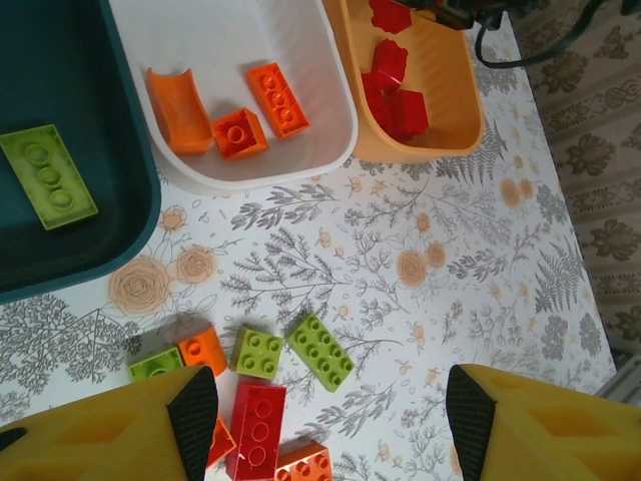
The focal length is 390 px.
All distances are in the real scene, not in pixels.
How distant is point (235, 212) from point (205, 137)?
6.6cm

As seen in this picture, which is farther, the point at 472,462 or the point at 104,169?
the point at 104,169

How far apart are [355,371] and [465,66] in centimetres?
33.4

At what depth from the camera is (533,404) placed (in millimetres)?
69

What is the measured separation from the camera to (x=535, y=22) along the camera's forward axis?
0.641 meters

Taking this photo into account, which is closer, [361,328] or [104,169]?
[104,169]

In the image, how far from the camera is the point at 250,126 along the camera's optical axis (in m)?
0.307

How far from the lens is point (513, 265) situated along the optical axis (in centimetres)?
49.9

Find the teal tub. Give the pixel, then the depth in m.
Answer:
[101,230], 0.265 m

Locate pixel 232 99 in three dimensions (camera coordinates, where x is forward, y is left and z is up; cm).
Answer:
(33.5, 7.9, 12.2)

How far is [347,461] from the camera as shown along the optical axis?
334 millimetres

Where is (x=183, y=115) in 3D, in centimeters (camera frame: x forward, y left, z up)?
(28.5, 10.3, 9.2)

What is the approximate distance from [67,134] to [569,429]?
0.314 m

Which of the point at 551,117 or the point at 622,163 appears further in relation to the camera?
the point at 551,117

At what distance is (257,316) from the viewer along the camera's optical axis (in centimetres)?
31.7

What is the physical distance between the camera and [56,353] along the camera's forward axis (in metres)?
0.246

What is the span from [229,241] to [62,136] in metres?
0.135

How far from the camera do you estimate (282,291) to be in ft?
1.088
